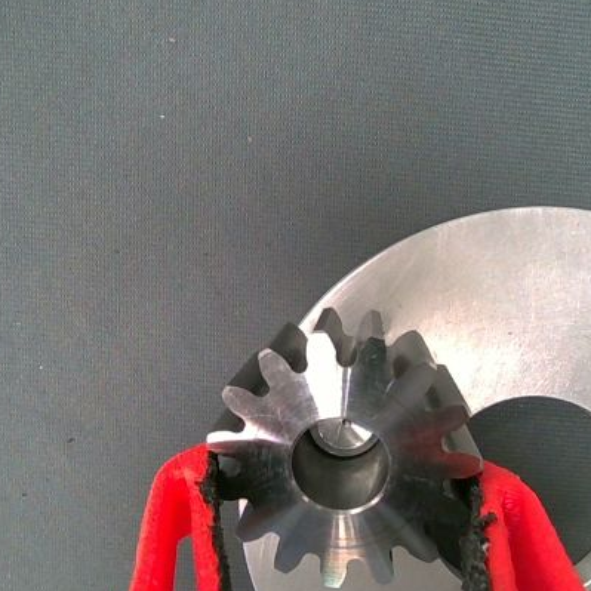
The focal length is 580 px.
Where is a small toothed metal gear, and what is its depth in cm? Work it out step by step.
Location: (348, 442)
Edges: (293, 326), (392, 568)
Apparent size = √((392 − 293)² + (568 − 326)²) = 261 px
Real size ≈ 4.1 cm
Depth = focal length × real size / apparent size = 580 × 4.1 / 261 = 9.1 cm
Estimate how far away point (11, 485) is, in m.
0.139
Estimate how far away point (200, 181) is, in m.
0.131
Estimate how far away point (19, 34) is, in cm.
12.7
